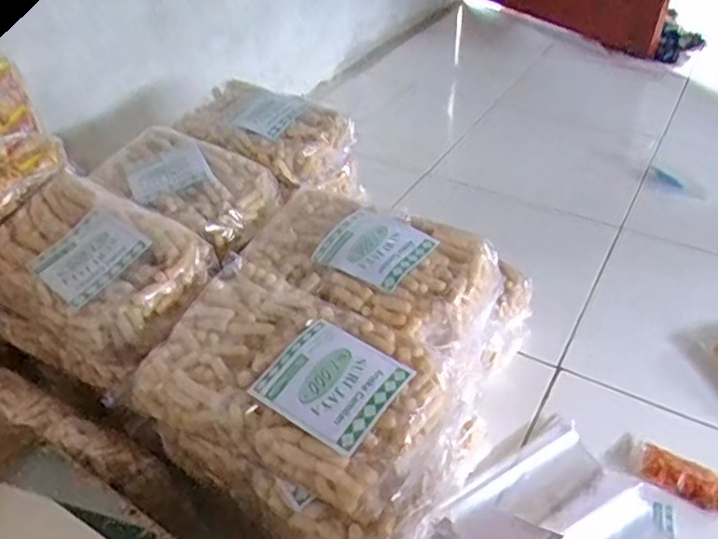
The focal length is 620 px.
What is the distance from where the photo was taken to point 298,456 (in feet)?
1.52

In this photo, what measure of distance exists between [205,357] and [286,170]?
34.2cm

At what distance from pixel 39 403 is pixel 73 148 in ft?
1.79

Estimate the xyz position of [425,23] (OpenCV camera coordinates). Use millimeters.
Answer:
(232, -856, 2161)

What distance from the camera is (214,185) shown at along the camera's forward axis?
0.72 metres

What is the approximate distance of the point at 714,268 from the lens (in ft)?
3.73

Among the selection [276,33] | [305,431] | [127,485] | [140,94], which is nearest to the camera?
[305,431]

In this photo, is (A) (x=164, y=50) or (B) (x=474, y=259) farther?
(A) (x=164, y=50)

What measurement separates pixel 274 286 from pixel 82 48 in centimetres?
67.4

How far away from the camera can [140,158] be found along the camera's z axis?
2.606 feet

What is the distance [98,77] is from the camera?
1056mm

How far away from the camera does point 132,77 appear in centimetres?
111.8

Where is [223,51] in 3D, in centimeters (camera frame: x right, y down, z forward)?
(-29.0, -46.6, 132.7)

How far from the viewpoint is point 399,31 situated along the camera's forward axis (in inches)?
76.43

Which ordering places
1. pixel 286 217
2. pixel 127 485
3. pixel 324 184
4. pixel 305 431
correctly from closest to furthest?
pixel 305 431
pixel 127 485
pixel 286 217
pixel 324 184

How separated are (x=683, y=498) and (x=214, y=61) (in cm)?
113.8

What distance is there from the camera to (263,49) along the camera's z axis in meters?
1.46

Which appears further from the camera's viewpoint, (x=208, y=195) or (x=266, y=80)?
(x=266, y=80)

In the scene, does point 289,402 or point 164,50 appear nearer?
point 289,402

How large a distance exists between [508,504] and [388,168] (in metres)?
0.90

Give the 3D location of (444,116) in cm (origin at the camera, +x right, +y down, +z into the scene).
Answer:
(33.2, -59.8, 241.9)

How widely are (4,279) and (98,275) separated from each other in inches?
4.51

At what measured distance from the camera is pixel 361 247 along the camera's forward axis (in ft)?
2.01
